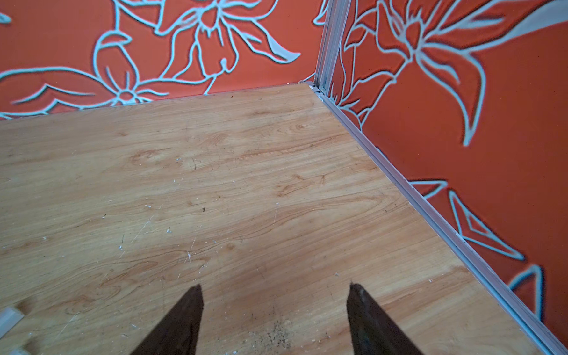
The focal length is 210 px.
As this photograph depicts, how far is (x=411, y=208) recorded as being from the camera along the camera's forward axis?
12.52 inches

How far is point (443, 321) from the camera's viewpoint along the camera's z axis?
22.9 centimetres

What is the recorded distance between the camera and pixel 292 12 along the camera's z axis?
45.2 centimetres

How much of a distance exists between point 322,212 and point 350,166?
10.7cm

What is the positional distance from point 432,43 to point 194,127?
0.41m

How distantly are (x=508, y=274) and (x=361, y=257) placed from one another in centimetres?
22.1

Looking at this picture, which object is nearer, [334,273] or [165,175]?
[334,273]

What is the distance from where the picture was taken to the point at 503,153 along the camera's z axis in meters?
0.28

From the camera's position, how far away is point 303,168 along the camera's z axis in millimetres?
348

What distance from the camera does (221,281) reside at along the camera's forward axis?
0.754 feet

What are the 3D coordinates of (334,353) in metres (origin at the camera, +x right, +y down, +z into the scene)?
(0.046, 0.152, 0.202)

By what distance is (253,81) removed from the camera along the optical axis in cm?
51.9

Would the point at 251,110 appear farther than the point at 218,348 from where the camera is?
Yes

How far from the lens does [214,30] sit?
1.373 feet

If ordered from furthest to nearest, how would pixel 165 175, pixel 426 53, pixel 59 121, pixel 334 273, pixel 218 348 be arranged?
pixel 59 121, pixel 426 53, pixel 165 175, pixel 334 273, pixel 218 348

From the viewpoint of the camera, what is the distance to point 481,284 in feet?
0.84

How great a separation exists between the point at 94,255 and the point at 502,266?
52.2cm

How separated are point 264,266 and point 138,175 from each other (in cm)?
22.4

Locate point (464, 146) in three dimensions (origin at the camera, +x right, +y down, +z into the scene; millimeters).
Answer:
(261, -43, 320)

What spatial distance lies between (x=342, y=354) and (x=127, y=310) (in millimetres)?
209

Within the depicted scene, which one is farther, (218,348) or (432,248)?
(432,248)

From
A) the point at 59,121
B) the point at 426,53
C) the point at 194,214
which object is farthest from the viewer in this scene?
the point at 59,121

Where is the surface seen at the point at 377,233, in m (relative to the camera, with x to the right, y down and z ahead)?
(0.121, 0.068, 0.286)
